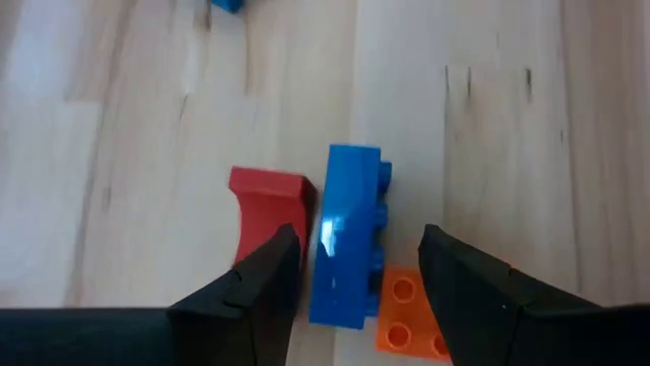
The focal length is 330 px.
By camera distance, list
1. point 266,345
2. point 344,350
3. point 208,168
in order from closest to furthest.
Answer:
point 266,345
point 344,350
point 208,168

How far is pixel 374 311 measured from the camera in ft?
0.38

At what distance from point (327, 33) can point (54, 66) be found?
15.3 cm

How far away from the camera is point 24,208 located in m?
0.17

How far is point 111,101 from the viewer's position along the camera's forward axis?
172mm

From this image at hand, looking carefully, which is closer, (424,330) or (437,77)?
(424,330)

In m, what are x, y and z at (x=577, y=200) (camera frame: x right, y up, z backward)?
(0.107, -0.006, -0.139)

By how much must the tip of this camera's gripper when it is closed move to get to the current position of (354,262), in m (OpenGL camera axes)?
(-0.001, -0.007, -0.003)

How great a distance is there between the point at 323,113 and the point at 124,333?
5.28 inches

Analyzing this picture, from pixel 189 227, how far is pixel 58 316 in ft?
0.41

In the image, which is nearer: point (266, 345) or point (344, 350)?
point (266, 345)

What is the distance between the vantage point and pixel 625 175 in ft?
0.46

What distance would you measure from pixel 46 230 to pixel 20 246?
15 mm

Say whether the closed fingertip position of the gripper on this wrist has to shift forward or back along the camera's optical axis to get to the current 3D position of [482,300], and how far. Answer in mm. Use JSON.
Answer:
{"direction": "back", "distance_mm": 41}

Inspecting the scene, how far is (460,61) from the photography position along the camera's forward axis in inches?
6.10

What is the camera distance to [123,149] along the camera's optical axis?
0.17 m

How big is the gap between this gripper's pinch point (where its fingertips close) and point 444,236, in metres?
0.03

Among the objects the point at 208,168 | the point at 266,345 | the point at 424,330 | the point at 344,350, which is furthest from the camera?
the point at 208,168

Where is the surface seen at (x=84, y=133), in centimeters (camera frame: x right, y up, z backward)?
(-12.8, 2.7, -17.1)

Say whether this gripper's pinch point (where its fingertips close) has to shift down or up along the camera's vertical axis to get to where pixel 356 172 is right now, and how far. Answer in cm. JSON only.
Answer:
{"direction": "up", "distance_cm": 2.4}

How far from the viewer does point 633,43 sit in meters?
0.15

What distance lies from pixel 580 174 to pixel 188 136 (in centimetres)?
18.2

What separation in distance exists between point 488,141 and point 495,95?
0.02 metres

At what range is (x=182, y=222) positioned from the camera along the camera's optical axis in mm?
157

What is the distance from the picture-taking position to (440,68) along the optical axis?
0.15m

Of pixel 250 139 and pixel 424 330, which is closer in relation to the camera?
pixel 424 330

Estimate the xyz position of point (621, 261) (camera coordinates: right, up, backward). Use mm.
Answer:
(120, -31, -133)
